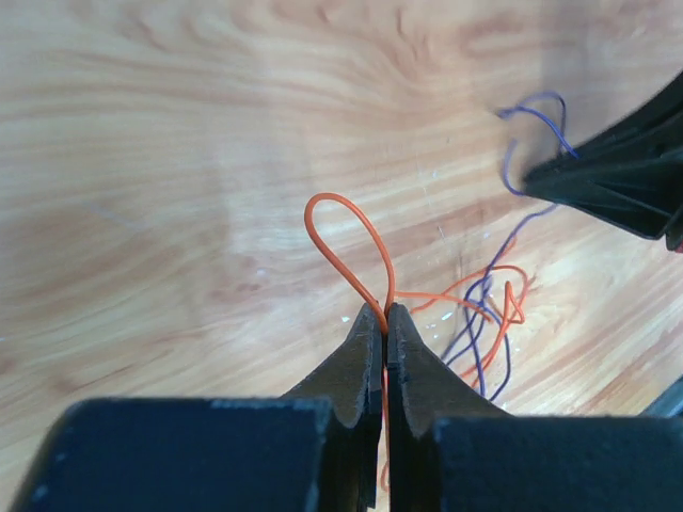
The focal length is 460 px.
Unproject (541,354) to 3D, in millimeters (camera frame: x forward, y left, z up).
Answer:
(326, -148, -73)

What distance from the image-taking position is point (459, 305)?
0.893 ft

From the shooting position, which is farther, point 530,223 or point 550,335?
point 550,335

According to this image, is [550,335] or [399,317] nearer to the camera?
[399,317]

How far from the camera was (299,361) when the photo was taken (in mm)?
223

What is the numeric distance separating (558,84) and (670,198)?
0.103 meters

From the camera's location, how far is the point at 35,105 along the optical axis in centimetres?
15.7

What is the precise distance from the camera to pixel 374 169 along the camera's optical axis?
0.224 meters

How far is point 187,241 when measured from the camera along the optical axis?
0.616ft

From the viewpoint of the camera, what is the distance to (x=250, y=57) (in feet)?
0.611

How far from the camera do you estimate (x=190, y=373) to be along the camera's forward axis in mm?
198

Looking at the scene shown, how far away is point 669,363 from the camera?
45.2cm

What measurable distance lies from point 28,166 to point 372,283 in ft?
0.483

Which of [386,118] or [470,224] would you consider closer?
[386,118]

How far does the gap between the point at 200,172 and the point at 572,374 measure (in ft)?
1.056

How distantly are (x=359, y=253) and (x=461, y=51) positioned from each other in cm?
12.0

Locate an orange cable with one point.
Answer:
[348, 234]

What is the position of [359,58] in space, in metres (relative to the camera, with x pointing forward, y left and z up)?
(0.210, -0.008, 0.090)
